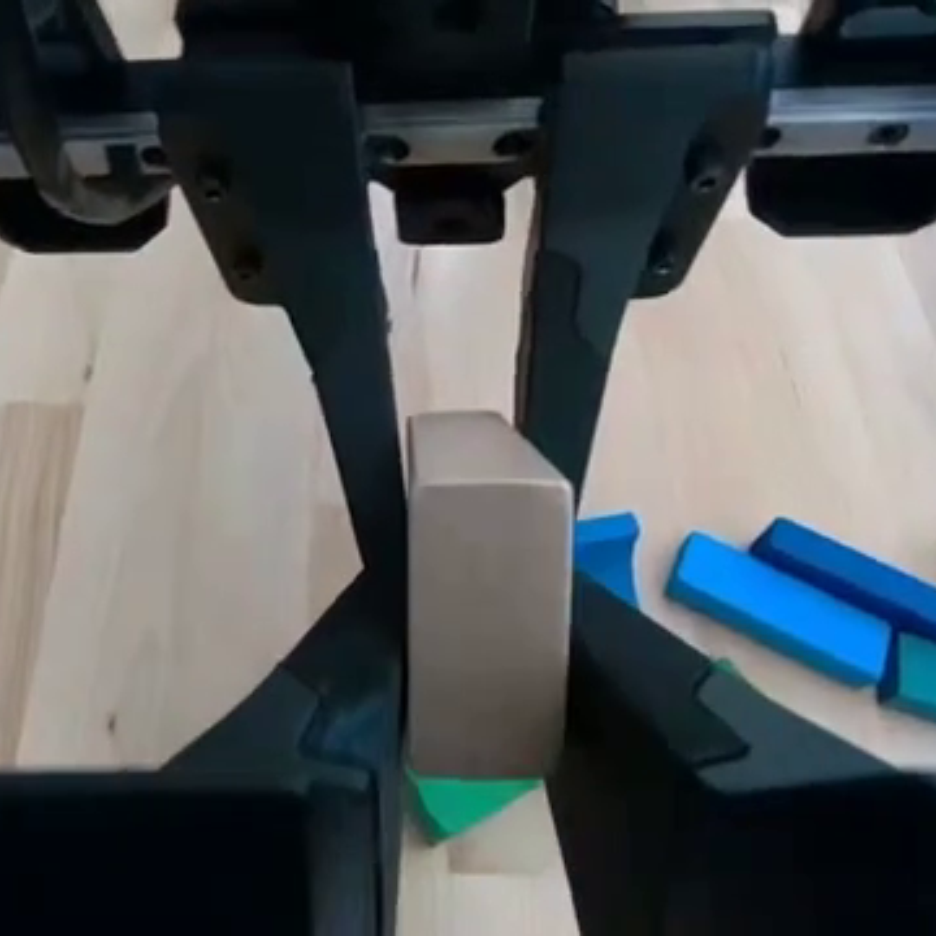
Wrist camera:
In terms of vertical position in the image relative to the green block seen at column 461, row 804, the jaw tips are further up.
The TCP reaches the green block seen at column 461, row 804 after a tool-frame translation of 2 centimeters to the right, 13 centimeters down and 11 centimeters forward.
